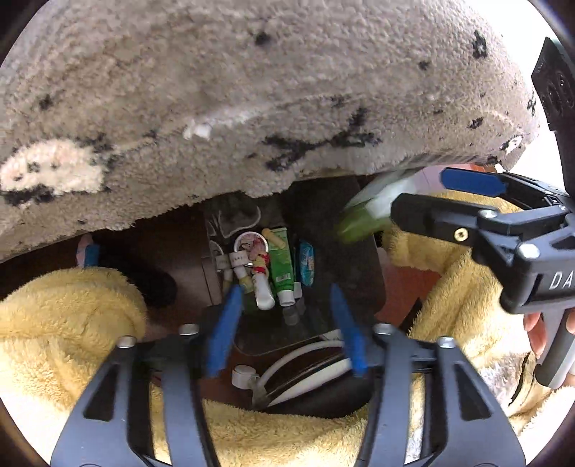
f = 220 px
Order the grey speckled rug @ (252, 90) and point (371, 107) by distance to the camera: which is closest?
The grey speckled rug @ (252, 90) is nearer.
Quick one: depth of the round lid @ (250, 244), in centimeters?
Close to 42.3 cm.
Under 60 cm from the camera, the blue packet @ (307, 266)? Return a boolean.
True
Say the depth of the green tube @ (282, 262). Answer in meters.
0.419 m.
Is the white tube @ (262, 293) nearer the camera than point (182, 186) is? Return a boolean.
False
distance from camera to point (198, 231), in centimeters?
Estimated at 43.1 cm.
